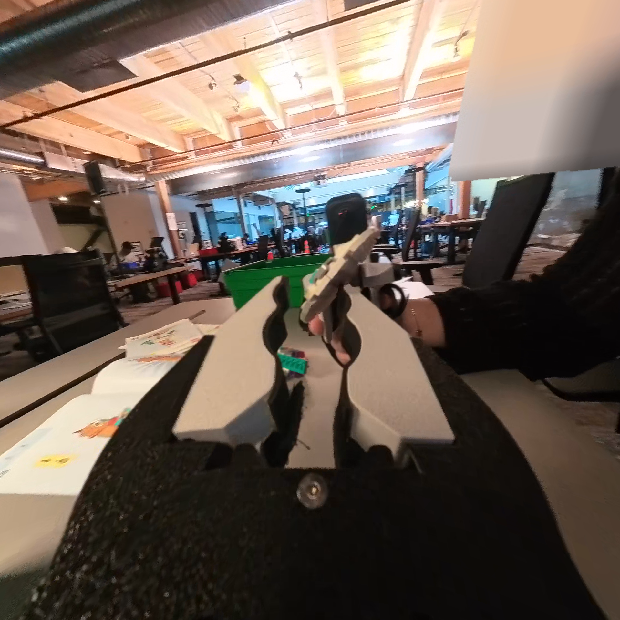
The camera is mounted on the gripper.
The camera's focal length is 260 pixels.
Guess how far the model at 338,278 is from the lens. about 13.0 centimetres
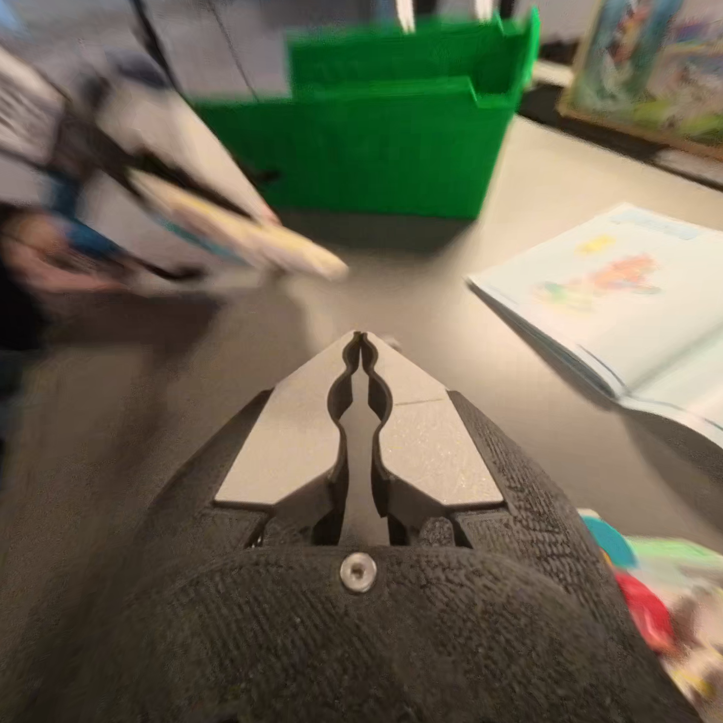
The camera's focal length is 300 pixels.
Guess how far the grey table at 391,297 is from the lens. about 23.8 centimetres
